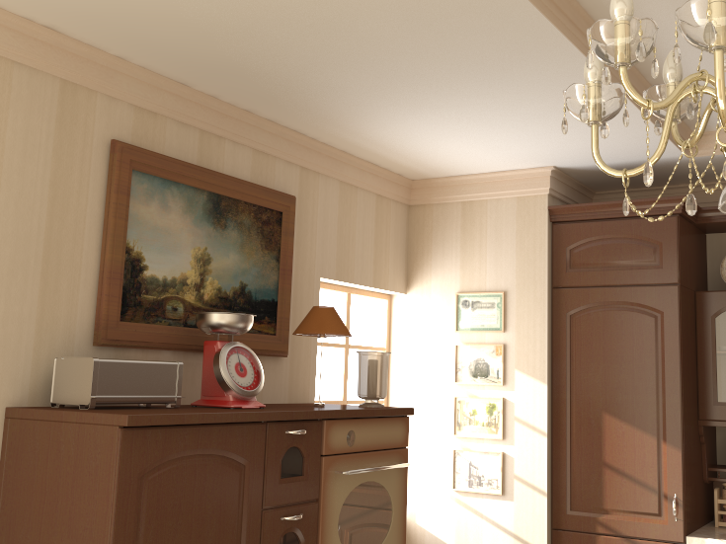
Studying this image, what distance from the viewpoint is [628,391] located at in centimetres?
393

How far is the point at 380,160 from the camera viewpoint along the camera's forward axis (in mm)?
4203

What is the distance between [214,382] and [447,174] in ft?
6.23

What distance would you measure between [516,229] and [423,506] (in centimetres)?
145

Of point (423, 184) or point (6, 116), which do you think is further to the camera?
point (423, 184)

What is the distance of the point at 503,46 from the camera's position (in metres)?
2.70

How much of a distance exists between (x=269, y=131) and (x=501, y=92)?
1030 mm

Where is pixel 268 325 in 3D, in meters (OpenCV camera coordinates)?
(-0.38, 0.22, 3.60)

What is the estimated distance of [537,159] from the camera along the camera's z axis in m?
4.06

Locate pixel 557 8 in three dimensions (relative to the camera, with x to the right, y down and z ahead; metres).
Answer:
(0.57, -0.77, 2.51)

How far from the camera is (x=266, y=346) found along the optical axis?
11.7 ft

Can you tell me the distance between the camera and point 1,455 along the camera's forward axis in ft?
8.56

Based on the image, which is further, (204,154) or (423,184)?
(423,184)

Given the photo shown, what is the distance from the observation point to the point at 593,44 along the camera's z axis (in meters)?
1.19

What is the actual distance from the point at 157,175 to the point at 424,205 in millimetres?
1812

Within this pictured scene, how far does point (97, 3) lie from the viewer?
8.28 ft

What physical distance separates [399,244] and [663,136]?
327 cm

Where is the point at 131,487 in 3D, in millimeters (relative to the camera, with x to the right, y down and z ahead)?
(-611, 569, 2387)

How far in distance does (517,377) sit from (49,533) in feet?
7.74

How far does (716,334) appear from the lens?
4.03 meters

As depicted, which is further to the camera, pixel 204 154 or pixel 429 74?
pixel 204 154

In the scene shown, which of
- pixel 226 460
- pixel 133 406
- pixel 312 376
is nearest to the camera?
pixel 226 460

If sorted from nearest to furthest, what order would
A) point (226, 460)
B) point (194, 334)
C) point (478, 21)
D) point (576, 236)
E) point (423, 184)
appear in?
1. point (478, 21)
2. point (226, 460)
3. point (194, 334)
4. point (576, 236)
5. point (423, 184)
